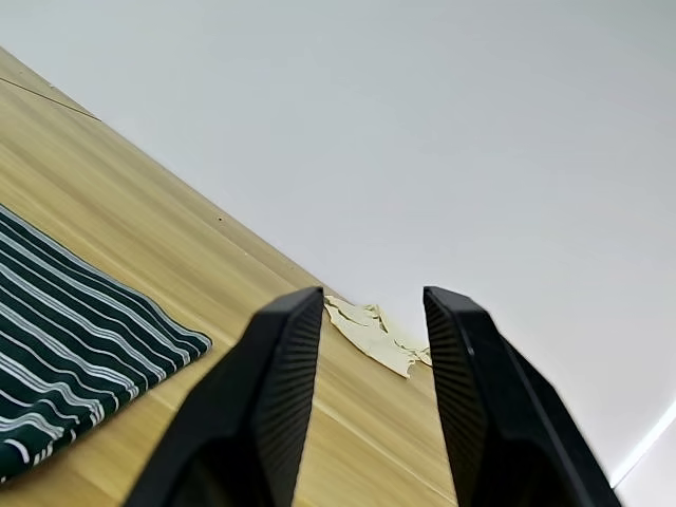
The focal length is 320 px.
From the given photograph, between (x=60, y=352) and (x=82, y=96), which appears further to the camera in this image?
(x=82, y=96)

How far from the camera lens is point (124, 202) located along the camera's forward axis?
1.484ft

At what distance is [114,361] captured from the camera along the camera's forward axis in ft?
0.729

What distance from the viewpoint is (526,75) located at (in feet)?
1.912

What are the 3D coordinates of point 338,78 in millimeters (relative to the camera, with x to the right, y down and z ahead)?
(-11, -360, 606)

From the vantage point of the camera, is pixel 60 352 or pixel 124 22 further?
pixel 124 22

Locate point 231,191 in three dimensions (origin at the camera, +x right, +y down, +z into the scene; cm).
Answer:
(-23.2, -16.1, 66.2)

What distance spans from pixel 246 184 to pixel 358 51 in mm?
328

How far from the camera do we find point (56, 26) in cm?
64.2

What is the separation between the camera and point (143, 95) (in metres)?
0.647

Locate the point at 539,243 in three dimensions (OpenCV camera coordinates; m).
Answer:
(0.378, -0.051, 0.624)

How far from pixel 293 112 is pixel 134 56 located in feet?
1.117

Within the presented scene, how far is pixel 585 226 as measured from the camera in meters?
0.611

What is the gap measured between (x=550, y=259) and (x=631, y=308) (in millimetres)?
194

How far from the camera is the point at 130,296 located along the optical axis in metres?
0.288

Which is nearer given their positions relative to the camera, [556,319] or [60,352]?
[60,352]

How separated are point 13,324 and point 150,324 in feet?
0.287

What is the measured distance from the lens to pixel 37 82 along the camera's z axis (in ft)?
2.097

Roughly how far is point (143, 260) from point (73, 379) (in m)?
0.198

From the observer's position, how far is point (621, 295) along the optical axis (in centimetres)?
62.8

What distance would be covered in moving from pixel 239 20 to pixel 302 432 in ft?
2.495
